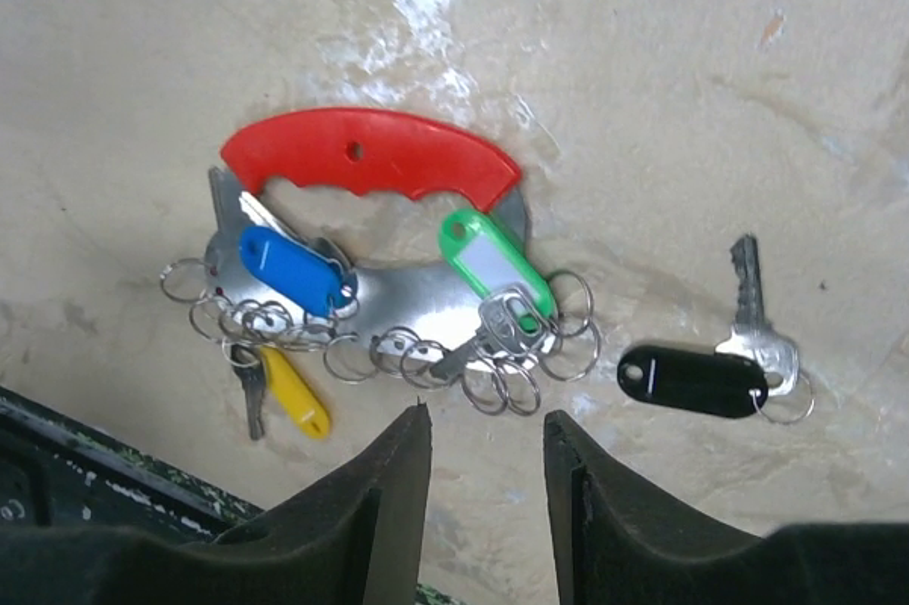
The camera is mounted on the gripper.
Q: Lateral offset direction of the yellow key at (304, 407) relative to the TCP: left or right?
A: Left.
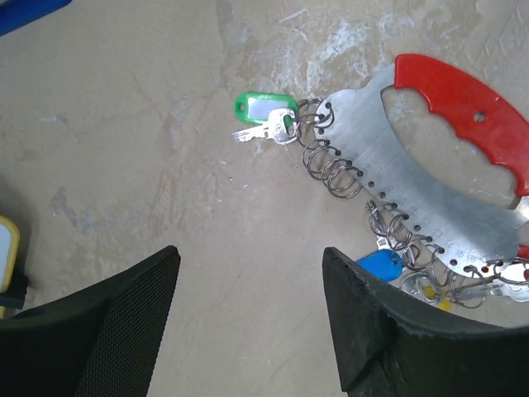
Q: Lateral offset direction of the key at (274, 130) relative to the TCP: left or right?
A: Right.
